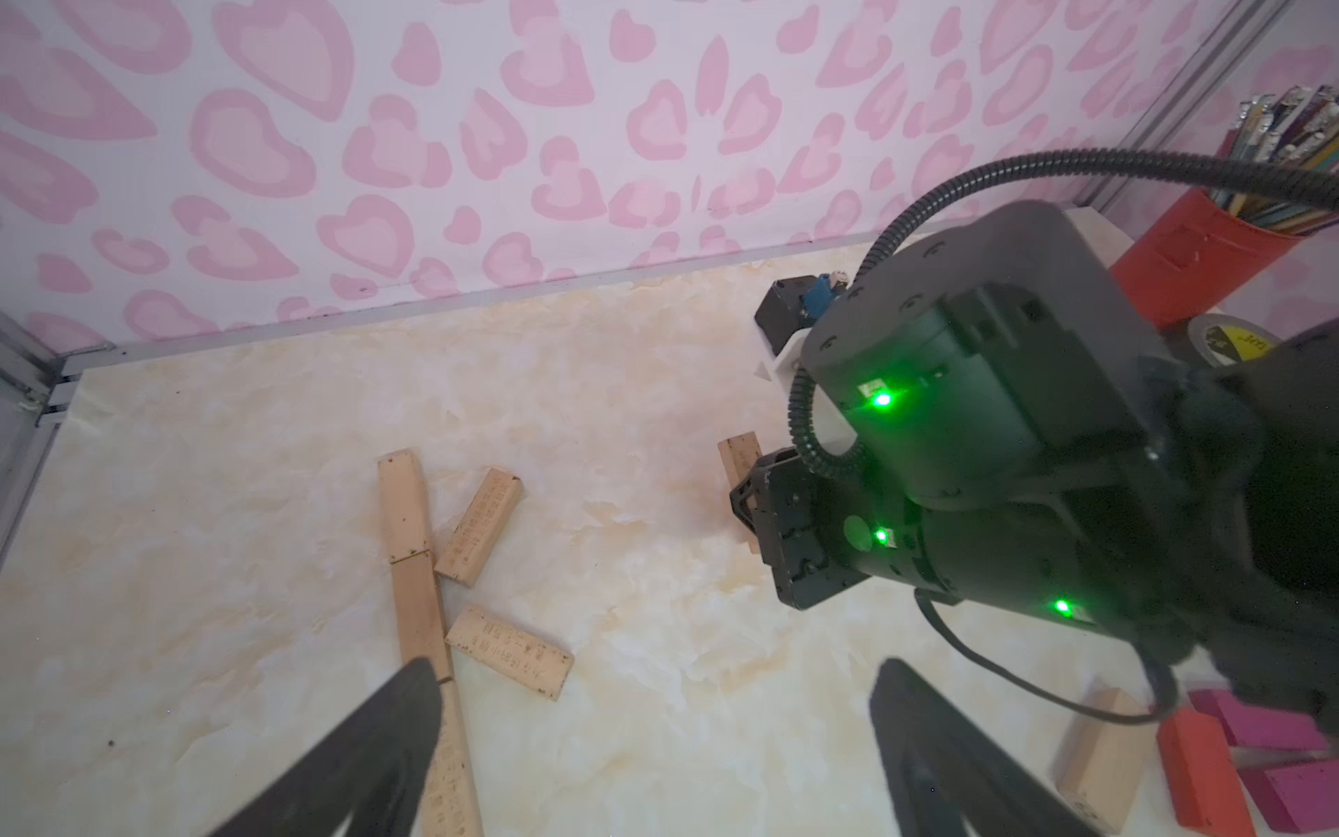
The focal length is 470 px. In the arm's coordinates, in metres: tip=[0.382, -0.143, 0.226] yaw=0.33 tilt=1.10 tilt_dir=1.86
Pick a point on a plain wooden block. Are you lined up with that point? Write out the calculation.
Plain wooden block: pixel (476, 533)
Spot straight below the gripper: (625, 744)
Offset right in the picture ≈ -0.105 m
Offset up in the picture ≈ 0.112 m
Picture right, in the arm's axes = (cos(yaw), sin(yaw)) = (cos(0.33), sin(0.33)) = (0.946, 0.324)
Picture up, in the arm's axes = (-sin(yaw), cos(yaw)) = (-0.324, 0.946)
Move = offset right × picture right + offset up × picture up = -0.105 × (0.946, 0.324) + 0.112 × (-0.324, 0.946) = (-0.136, 0.072) m
New position = tip + move = (0.382, -0.143) + (-0.136, 0.072) = (0.246, -0.071) m
Distance to move = √((-0.136)² + 0.072²) = 0.154 m
Lined up (within 0.02 m)? 0.154 ≥ 0.02, so no
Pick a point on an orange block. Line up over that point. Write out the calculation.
Orange block: pixel (1192, 742)
Spot straight below the gripper: (625, 744)
Offset right in the picture ≈ 0.337 m
Offset up in the picture ≈ 0.000 m
Picture right, in the arm's axes = (cos(yaw), sin(yaw)) = (cos(0.33), sin(0.33)) = (0.946, 0.324)
Picture up, in the arm's axes = (-sin(yaw), cos(yaw)) = (-0.324, 0.946)
Move = offset right × picture right + offset up × picture up = 0.337 × (0.946, 0.324) + 0.000 × (-0.324, 0.946) = (0.319, 0.109) m
New position = tip + move = (0.382, -0.143) + (0.319, 0.109) = (0.701, -0.034) m
Distance to move = √(0.319² + 0.109²) = 0.337 m
Lined up to begin with (within 0.02 m)? 0.337 ≥ 0.02, so no
